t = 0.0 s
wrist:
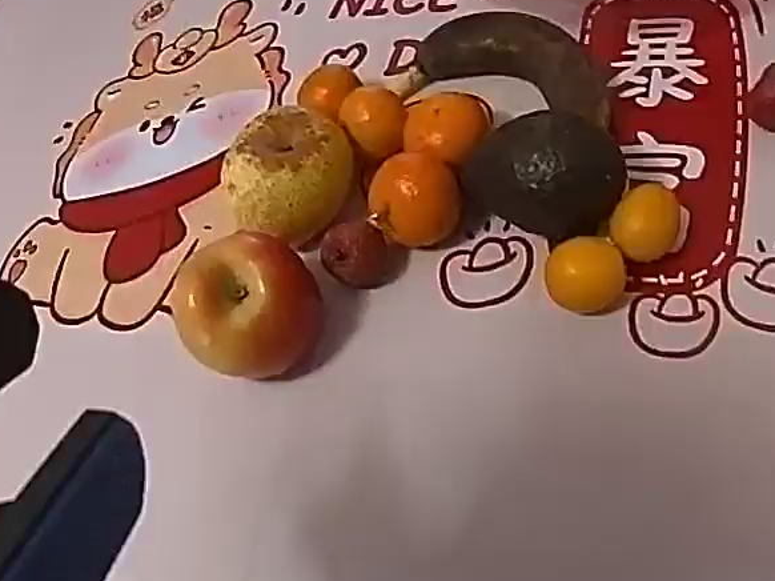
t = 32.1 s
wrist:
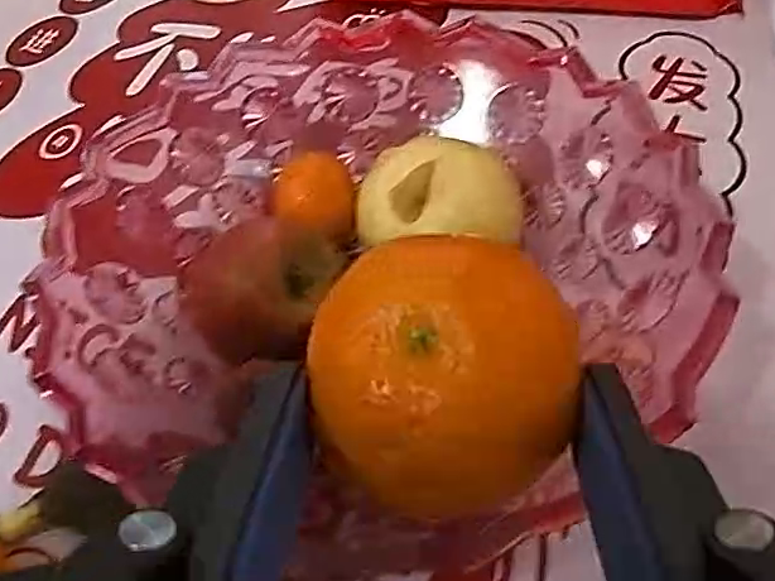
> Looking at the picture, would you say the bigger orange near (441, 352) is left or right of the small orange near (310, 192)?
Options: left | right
right
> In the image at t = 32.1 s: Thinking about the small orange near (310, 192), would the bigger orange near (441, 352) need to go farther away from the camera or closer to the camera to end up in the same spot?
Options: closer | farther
farther
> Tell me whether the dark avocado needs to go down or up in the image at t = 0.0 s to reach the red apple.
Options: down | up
down
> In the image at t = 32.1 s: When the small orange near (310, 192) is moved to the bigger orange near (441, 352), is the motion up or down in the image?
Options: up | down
down
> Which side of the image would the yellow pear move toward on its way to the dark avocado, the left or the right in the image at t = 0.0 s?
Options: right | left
right
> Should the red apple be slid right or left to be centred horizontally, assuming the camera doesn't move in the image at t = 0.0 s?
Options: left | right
right
